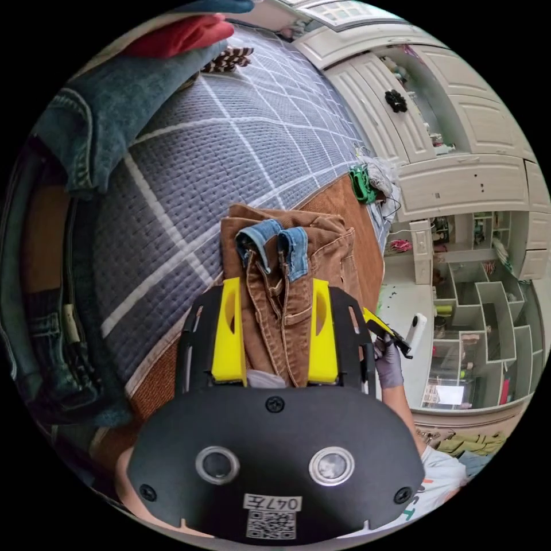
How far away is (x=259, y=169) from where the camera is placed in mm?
331

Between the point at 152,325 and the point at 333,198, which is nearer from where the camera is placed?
the point at 152,325

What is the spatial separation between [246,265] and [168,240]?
131mm

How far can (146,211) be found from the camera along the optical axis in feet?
0.582

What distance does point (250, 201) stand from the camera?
313 millimetres

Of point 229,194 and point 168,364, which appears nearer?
point 168,364

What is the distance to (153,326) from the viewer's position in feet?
0.597

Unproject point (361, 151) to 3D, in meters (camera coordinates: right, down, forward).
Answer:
(0.794, -1.227, 1.113)

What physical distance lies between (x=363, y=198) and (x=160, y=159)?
97.8cm

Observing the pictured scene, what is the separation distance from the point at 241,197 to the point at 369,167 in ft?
4.308

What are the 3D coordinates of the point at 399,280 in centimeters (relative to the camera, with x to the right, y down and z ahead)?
(214.5, 0.5, 236.5)

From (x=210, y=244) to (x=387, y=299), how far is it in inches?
111.31

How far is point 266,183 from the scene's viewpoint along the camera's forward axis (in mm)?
346

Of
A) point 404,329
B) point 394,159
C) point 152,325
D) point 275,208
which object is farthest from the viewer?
point 404,329

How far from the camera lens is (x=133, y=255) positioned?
0.543 ft

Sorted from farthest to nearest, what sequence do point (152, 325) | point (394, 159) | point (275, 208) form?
point (394, 159)
point (275, 208)
point (152, 325)

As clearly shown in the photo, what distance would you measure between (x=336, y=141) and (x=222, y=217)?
39.58 inches

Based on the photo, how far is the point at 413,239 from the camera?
1624 millimetres

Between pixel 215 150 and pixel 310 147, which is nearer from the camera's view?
pixel 215 150

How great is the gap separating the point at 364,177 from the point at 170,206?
115.6 centimetres

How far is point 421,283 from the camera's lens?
202.3 centimetres

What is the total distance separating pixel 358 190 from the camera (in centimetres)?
79.8

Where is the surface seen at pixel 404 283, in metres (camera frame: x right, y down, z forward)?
(2.185, 0.044, 2.269)
